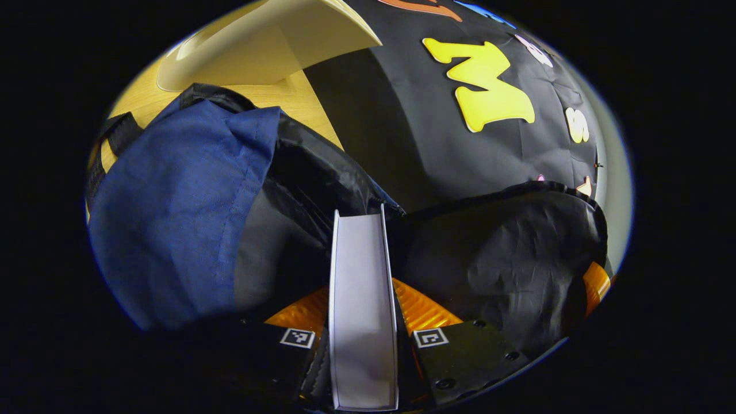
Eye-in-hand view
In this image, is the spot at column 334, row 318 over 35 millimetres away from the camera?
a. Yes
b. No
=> a
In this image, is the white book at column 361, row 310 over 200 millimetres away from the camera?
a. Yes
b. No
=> b
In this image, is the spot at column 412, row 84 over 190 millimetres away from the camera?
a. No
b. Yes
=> b
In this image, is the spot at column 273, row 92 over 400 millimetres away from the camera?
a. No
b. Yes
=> a
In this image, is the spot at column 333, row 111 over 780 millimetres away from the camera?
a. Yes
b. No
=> b
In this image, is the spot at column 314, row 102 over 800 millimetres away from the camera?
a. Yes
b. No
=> b
